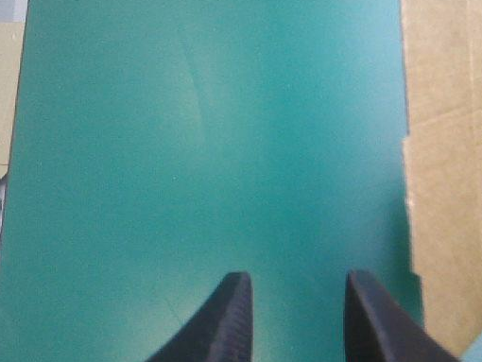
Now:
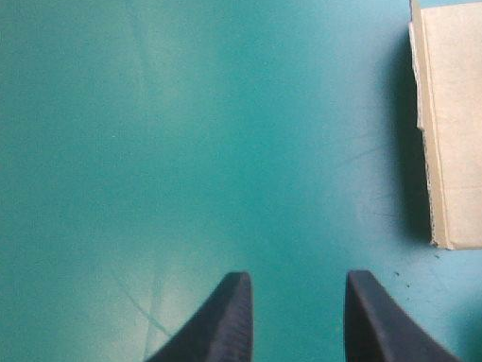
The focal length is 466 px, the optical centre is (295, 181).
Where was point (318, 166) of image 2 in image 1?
[362, 210]
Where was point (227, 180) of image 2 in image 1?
[276, 221]
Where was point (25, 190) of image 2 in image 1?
[93, 229]
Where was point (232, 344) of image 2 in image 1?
on the gripper
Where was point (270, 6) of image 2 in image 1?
[317, 61]
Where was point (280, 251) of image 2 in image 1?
[326, 291]
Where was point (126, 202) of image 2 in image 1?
[182, 242]
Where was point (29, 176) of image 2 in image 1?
[96, 216]
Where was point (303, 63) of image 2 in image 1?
[348, 113]
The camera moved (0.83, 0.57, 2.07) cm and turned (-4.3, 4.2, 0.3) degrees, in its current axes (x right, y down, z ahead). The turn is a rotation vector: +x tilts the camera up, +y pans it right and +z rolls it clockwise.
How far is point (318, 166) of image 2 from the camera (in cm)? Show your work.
Same point in image 1: (362, 210)
Lens distortion: small
With the camera's turn undone = (362, 210) rotated by (4.3, -4.2, -0.3) degrees = (327, 175)
Parallax in x = 327 - 318 = 9 px, too small to triangulate
Depth: about 33.4 cm
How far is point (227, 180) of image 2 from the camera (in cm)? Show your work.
Same point in image 1: (276, 221)
Lens distortion: small
With the camera's turn undone = (276, 221) rotated by (4.3, -4.2, -0.3) degrees = (242, 186)
Parallax in x = 242 - 227 = 15 px
Pixels from centre = 242 - 295 = -53 px
Depth = (focal length * move right - pixels from centre * move ahead) / parallax = (466 * 0.83 - (-53) * 2.07) / 15 = (386.78 - (-109.71)) / 15 = 496.49 / 15 = 33.1 cm
